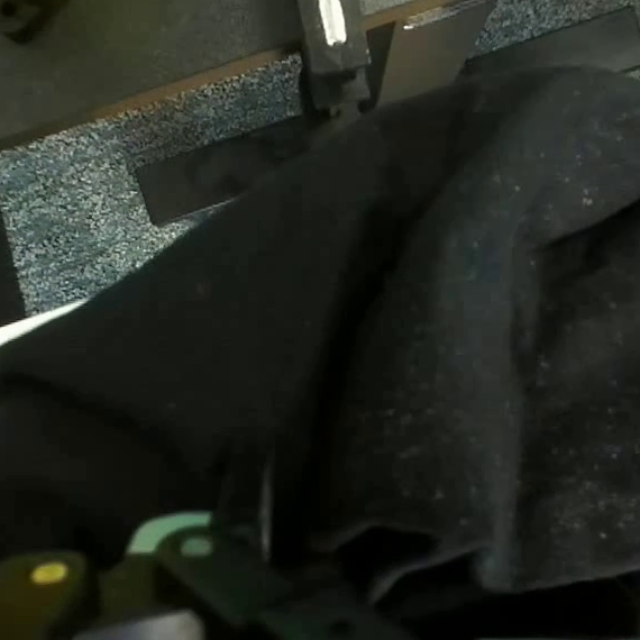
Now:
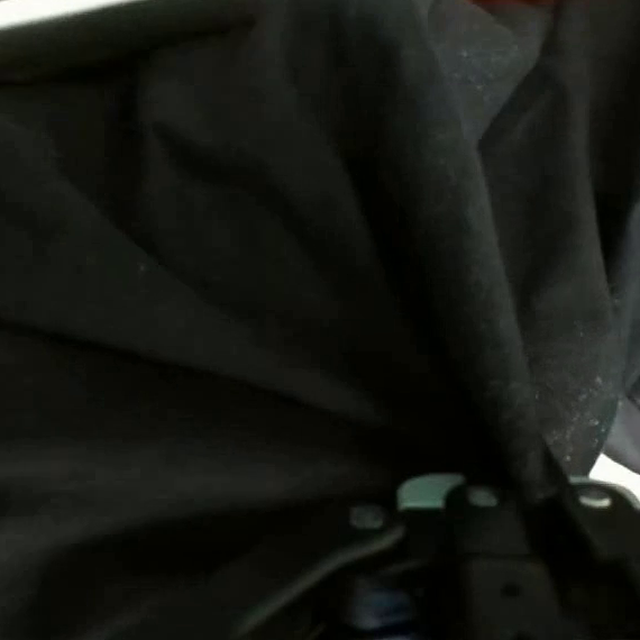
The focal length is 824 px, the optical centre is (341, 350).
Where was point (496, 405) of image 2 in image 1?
moved
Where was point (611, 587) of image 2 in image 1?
on the gripper
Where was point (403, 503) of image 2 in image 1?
on the gripper
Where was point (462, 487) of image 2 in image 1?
on the gripper
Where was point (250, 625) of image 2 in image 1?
on the gripper
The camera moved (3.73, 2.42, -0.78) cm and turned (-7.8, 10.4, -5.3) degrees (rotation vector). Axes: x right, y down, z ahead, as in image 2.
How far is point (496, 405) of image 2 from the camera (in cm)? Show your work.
Match in image 1: it moved, so can't triangulate
Depth by eye ≈ 14.0 cm
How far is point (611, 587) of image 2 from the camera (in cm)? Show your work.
Match in image 1: it moves with the camera, so can't triangulate
Depth by eye ≈ 10.6 cm
